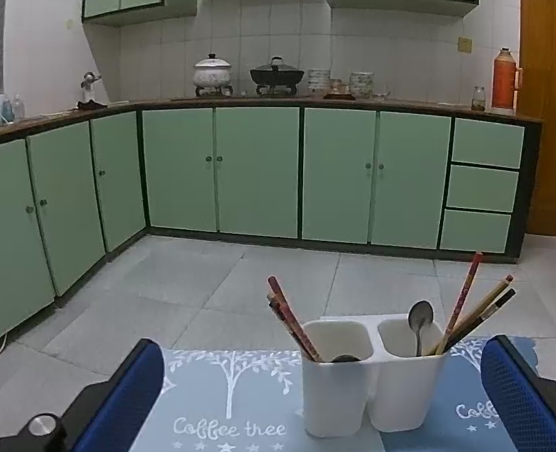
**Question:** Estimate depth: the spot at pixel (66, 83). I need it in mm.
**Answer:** 2105

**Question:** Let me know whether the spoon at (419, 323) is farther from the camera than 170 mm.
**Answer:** Yes.

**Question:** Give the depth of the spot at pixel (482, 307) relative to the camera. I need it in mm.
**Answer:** 321

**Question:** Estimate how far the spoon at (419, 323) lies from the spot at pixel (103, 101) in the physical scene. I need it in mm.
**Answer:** 2662

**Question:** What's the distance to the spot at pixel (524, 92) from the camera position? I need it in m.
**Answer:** 1.998

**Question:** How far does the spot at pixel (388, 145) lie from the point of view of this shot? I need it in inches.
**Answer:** 71.8

